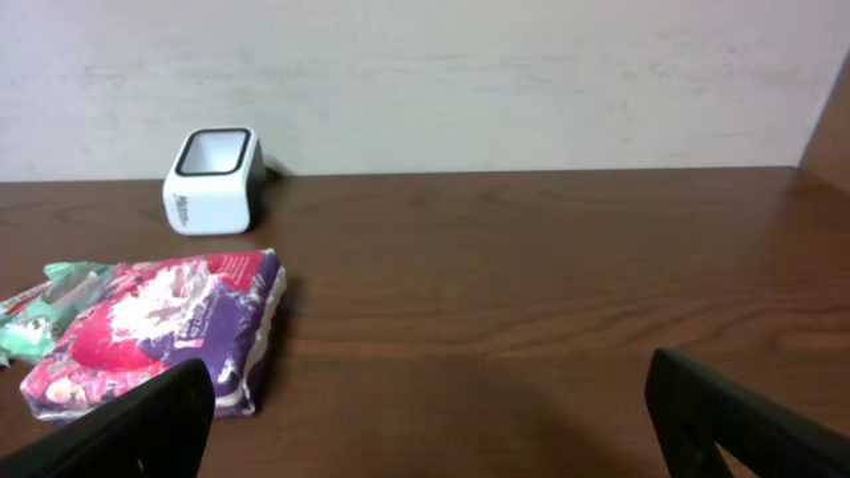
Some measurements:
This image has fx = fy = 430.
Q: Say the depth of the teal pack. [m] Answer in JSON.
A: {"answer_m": 0.29}
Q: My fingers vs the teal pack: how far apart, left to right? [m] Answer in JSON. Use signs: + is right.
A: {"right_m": -0.26}
